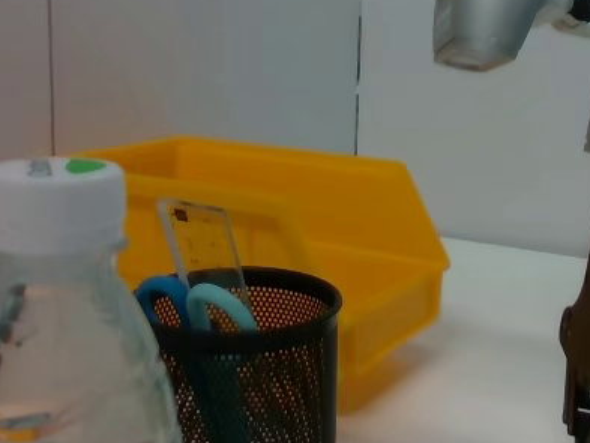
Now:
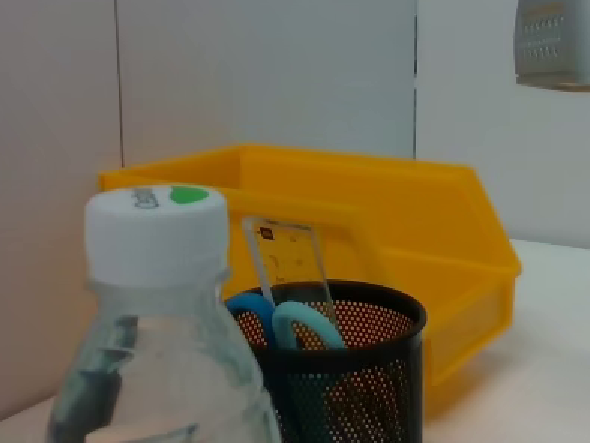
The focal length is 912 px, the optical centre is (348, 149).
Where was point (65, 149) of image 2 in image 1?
out of view
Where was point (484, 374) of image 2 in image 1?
[410, 366]
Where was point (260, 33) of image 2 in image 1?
[198, 26]
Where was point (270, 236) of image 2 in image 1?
[185, 218]
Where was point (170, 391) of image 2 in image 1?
[60, 359]
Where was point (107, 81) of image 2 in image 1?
[37, 68]
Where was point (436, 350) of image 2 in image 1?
[359, 340]
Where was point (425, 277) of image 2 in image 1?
[356, 270]
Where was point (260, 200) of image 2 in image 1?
[189, 189]
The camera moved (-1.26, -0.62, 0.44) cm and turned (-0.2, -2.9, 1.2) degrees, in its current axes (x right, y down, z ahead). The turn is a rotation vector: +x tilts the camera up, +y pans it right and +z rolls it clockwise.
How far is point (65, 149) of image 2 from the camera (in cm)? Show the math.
Match in image 1: out of view, so can't triangulate
Depth ≈ 52.4 cm
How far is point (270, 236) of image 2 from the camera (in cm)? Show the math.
Match in image 1: (185, 218)
Lens distortion: small
With the camera's turn undone = (185, 218) rotated by (0.2, 2.9, -1.2) degrees = (234, 217)
Disparity in x = 234 - 270 = -36 px
Pixels from centre = 234 - 348 = -114 px
Depth = (focal length · move right - pixels from centre · move ahead) / disparity = (912 · (-1.26) - (-114) · 0.44) / (-36) = (-1149.12 - (-50.16)) / (-36) = -1098.96 / (-36) = 30.5 cm
